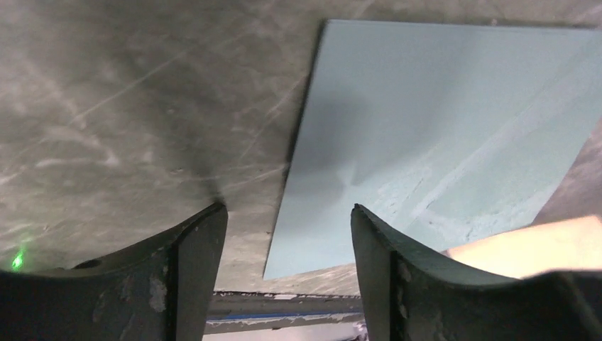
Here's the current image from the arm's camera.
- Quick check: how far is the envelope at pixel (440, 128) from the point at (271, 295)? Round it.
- Approx. 0.24 m
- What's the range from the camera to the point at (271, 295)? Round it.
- Approx. 0.30 m
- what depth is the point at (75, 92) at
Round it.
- Approx. 0.08 m
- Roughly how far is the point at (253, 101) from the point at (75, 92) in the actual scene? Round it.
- Approx. 0.05 m
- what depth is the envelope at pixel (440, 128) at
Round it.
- Approx. 0.14 m
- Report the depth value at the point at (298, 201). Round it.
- Approx. 0.17 m
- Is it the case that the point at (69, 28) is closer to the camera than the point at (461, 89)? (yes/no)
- Yes
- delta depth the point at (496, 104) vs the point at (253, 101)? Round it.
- Approx. 0.03 m
